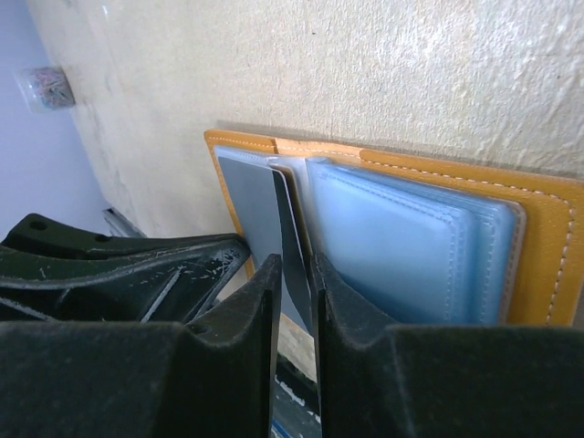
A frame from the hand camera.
Query: is the card holder at [400, 245] on the gripper's right side
Result: Yes.
Query: Please report the distance between the lens and the card holder at [400, 245].
Result: 10.9 centimeters.
